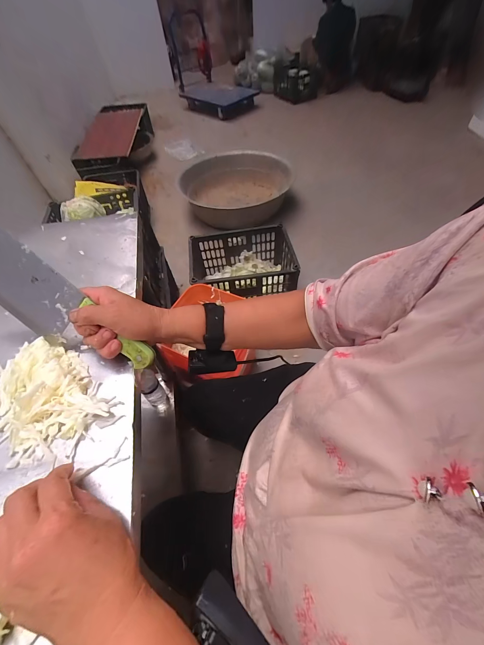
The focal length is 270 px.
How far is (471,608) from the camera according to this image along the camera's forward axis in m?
0.131

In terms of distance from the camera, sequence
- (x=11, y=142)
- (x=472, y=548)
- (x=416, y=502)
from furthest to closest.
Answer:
(x=11, y=142) > (x=416, y=502) > (x=472, y=548)

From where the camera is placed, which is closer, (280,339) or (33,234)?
(280,339)

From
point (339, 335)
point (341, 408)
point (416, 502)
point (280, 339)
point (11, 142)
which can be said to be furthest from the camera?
point (11, 142)

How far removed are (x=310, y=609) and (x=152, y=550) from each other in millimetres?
420

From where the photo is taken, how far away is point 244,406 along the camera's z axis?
552 millimetres

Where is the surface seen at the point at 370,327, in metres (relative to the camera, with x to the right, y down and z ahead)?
(0.145, 0.006, 0.298)

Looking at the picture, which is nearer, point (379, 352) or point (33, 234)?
point (379, 352)

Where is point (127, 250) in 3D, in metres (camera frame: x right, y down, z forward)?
(-0.207, -0.130, 0.481)

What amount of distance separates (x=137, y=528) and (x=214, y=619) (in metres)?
0.097

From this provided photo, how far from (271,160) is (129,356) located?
2.299m

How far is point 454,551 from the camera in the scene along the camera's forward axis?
0.465 feet

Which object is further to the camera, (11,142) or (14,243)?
(11,142)

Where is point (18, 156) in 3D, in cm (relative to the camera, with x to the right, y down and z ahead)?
(-119.4, -88.6, 141.9)

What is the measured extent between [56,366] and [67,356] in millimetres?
34

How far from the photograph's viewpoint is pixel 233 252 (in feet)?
4.642

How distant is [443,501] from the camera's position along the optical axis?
0.500 feet

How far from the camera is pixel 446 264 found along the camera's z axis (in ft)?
0.726

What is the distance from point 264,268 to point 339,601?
135.8cm

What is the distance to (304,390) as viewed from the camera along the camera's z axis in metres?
0.324

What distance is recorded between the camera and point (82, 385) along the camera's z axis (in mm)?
320

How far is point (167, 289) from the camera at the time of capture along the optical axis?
1149mm

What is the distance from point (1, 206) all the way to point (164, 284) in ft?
3.667
